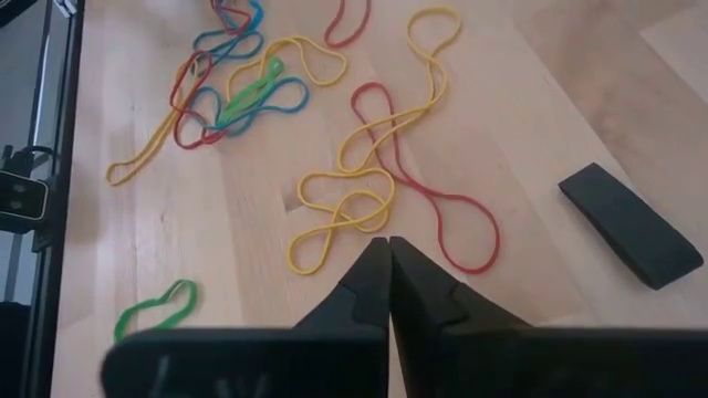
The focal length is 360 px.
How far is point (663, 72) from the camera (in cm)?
18.7
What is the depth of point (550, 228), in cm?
18.3
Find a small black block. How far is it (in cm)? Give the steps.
Pixel: (631, 226)
Edges: (608, 244), (648, 207)
Span in pixels = sqrt((648 - 608)^2 + (244 - 207)^2) = 54 px
True span ≈ 2.3 cm
Depth = focal length * true span / span in pixels = 360 * 2.3 / 54 = 15.3 cm
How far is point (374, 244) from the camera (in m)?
0.099
